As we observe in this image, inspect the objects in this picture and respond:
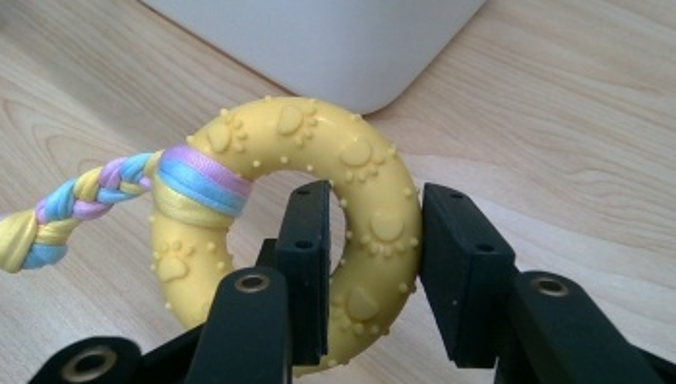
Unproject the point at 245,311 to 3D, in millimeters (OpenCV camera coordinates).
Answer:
(-15, 19, 66)

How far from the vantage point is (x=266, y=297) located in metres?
0.069

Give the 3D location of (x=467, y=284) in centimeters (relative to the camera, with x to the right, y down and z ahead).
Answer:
(2.4, 1.7, 7.6)

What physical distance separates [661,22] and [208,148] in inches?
11.83

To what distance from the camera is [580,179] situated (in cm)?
21.4

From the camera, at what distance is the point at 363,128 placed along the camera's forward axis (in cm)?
10.1

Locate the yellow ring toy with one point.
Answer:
[384, 227]

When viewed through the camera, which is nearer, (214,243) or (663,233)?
(214,243)

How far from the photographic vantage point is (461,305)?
0.256ft

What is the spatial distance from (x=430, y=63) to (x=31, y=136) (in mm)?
234

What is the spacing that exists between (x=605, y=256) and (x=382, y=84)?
13.4 centimetres

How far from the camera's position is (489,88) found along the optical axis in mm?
244

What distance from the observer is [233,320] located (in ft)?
0.208

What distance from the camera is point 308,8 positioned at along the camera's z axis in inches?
6.78

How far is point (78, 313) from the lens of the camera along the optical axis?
19.6 centimetres

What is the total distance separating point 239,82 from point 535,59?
179 mm

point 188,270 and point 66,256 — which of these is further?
point 66,256

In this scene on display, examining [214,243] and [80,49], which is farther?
[80,49]
